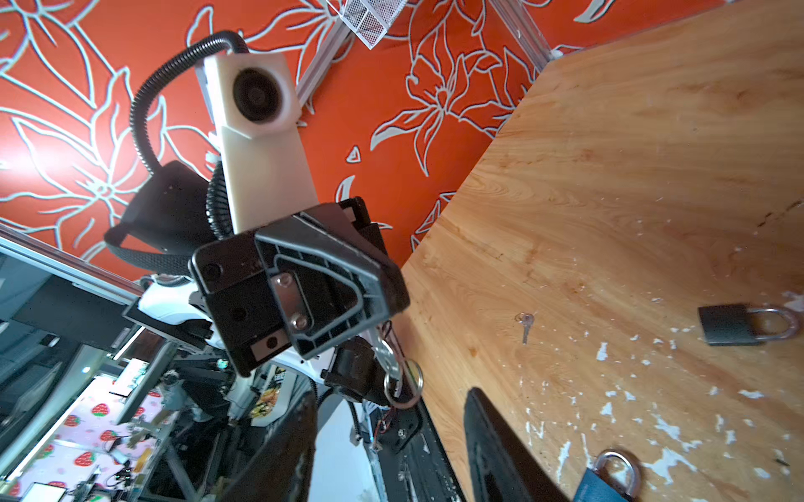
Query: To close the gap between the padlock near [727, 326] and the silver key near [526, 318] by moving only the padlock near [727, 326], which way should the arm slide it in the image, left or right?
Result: left
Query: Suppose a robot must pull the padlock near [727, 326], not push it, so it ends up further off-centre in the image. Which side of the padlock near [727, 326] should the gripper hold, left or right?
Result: right
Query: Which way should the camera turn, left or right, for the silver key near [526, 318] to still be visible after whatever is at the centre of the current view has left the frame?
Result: right
